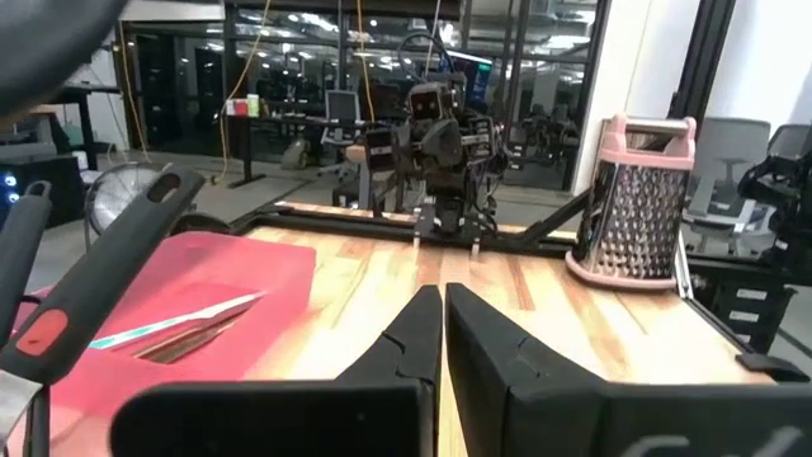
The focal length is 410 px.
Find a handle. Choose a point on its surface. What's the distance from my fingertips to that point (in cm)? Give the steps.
Where the fingertips would meet: at (446, 305), depth: about 11.0 cm
Handle: at (41, 354), depth: about 17.6 cm
Ahead = object depth - fingertip depth = 17.6 - 11.0 = 6.6 cm
Right of the fingertips: about -16.9 cm
Down from the fingertips: about 3.4 cm
Total distance = sqrt(ahead^2 + right^2 + down^2) = sqrt(6.6^2 + (-16.9)^2 + 3.4^2) = 18.5 cm
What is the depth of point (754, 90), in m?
3.41
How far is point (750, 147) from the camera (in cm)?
262.5
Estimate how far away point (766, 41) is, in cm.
329.1
